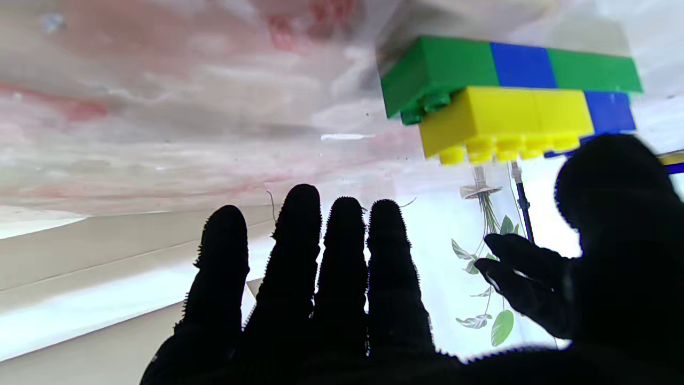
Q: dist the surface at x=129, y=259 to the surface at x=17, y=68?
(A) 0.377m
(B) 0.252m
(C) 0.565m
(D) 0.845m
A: A
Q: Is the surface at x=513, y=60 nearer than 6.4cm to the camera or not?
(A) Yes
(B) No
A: B
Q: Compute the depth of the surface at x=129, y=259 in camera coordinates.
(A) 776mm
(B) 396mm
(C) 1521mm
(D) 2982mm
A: B
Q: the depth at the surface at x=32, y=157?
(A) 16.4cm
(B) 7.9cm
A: A
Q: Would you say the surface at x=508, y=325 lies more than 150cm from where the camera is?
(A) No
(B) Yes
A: A
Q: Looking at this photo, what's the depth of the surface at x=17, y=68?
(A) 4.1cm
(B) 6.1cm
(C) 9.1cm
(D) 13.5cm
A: C
